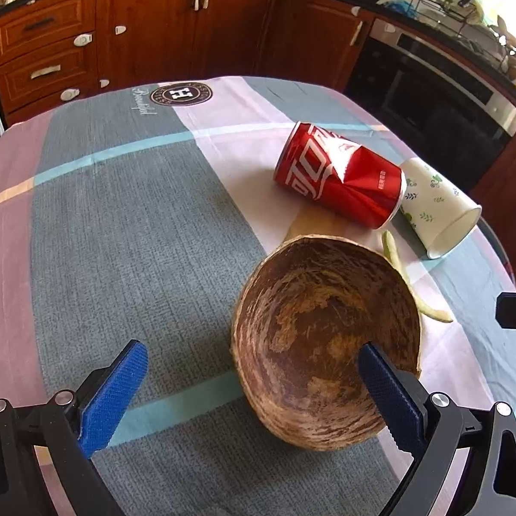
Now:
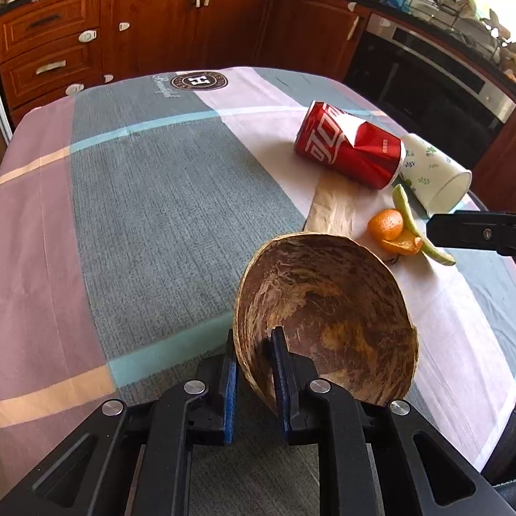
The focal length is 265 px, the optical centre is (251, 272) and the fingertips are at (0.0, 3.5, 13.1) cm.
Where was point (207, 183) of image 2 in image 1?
[168, 228]
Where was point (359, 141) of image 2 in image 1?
[350, 174]
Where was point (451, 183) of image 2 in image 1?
[458, 221]
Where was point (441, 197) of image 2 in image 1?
[447, 235]
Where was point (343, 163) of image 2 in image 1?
[329, 199]
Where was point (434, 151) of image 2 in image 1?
[440, 180]
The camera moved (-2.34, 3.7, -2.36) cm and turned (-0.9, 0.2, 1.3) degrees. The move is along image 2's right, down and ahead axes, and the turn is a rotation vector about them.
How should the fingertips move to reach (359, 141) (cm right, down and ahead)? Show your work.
Same point in image 1: (350, 174)
Lens distortion: too large to triangulate
Depth: about 18.9 cm
Right of the camera: about 9.1 cm
Down from the camera: about -10.9 cm
Offset = (right, down, depth) - fingertips = (9.1, -10.9, 18.9) - (0.0, 3.5, 13.1) = (9.1, -14.4, 5.8) cm
Between the fingers? no
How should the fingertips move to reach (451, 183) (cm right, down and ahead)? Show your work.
Same point in image 1: (458, 221)
Lens distortion: too large to triangulate
Depth: about 18.8 cm
Right of the camera: about 19.0 cm
Down from the camera: about -8.4 cm
Offset = (right, down, depth) - fingertips = (19.0, -8.4, 18.8) - (0.0, 3.5, 13.1) = (19.0, -11.9, 5.7) cm
Between the fingers? no
